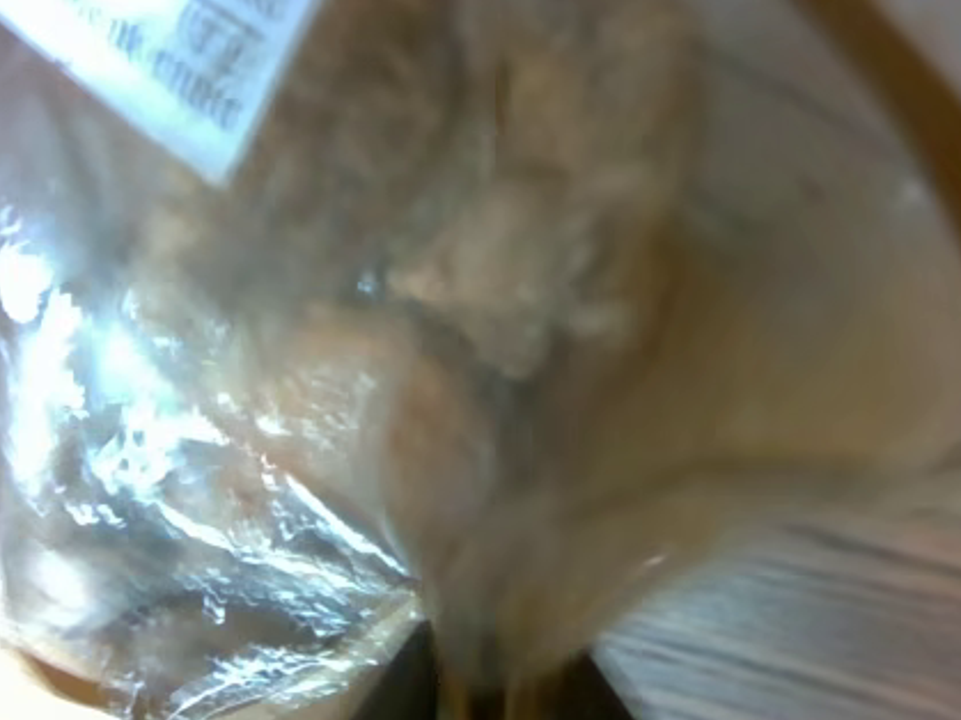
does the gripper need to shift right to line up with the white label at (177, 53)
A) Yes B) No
B
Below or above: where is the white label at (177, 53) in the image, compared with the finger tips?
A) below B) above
B
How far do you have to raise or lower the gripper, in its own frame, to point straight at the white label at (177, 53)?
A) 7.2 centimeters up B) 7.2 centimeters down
A
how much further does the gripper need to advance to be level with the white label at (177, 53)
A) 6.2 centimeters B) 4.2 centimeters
B
